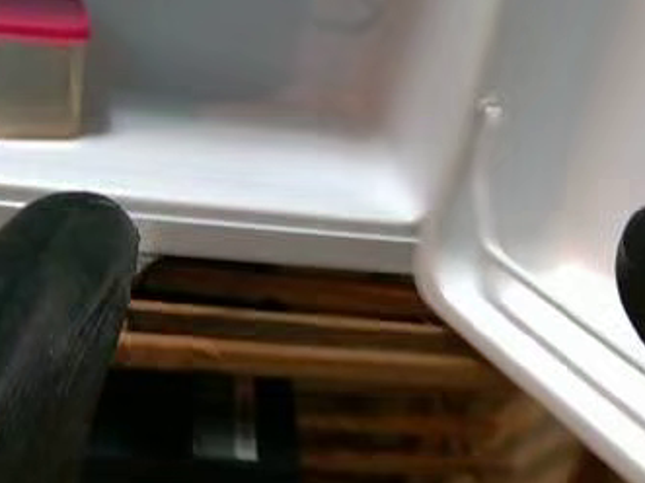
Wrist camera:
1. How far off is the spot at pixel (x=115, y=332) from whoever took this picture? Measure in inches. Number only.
3.8
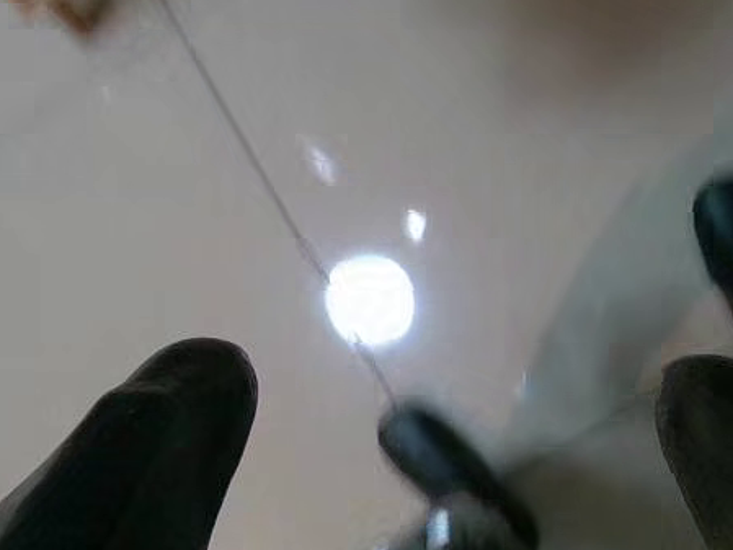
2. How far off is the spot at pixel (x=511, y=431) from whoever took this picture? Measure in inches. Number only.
25.3
